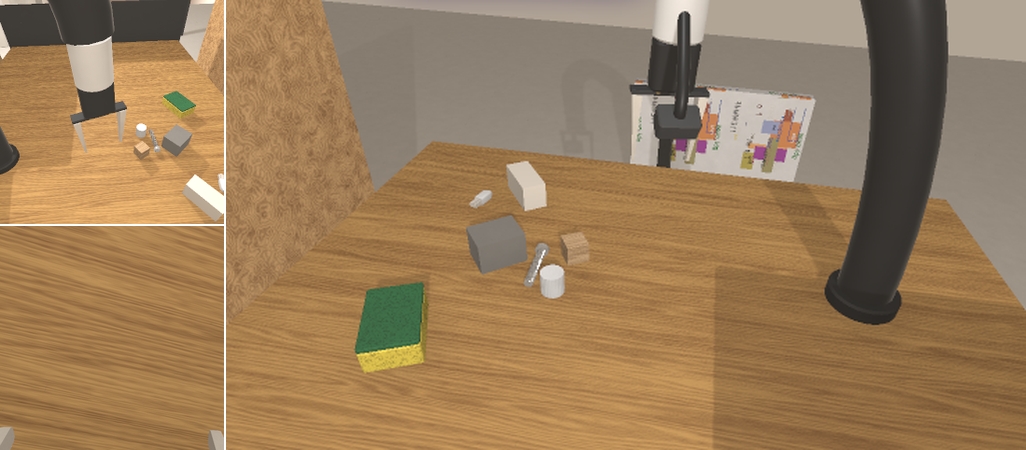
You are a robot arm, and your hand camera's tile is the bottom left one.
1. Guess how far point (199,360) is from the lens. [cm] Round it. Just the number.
25
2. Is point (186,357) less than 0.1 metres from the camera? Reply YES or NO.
NO
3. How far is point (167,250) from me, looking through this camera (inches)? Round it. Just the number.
8
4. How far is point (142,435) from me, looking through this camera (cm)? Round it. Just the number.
30
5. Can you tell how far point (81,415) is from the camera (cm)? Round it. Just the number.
29
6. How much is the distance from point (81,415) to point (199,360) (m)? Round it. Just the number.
0.12
